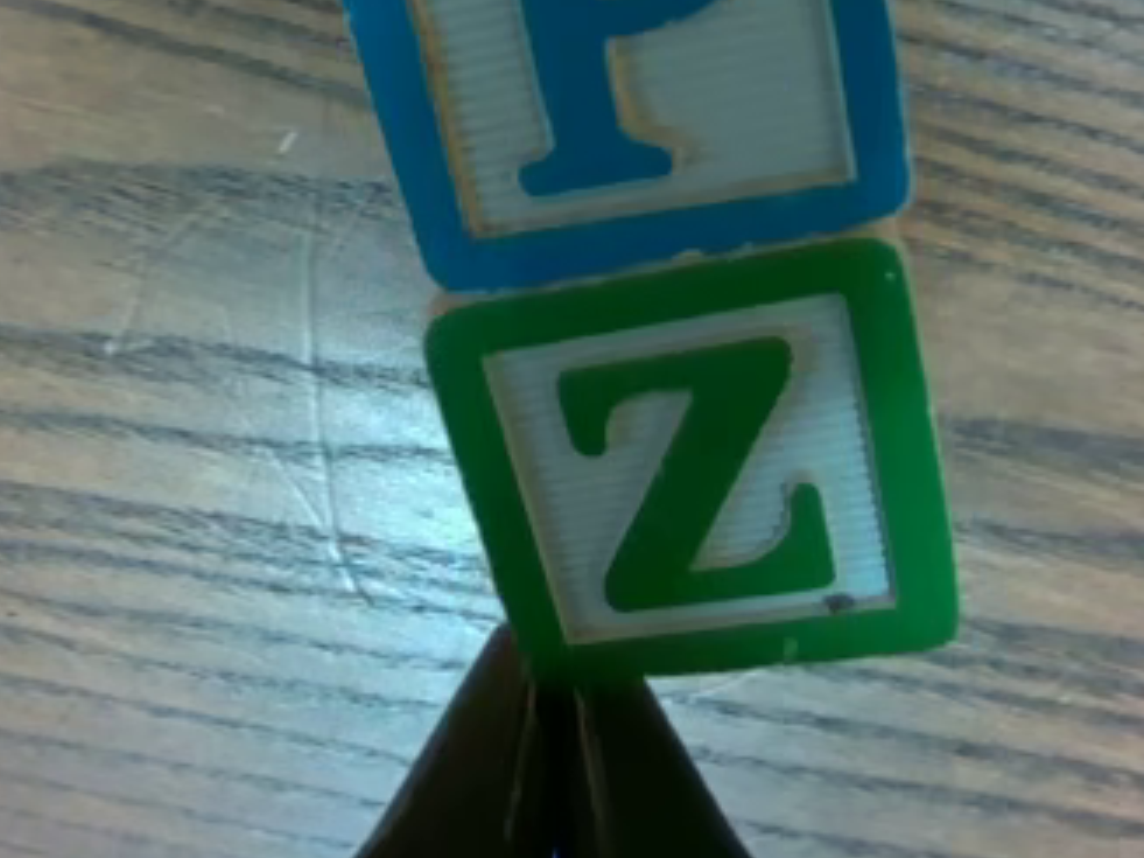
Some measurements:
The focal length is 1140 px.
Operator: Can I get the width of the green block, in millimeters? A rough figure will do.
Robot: Just about 31 millimetres.
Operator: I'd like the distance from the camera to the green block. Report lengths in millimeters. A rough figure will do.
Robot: About 73 millimetres from the camera.
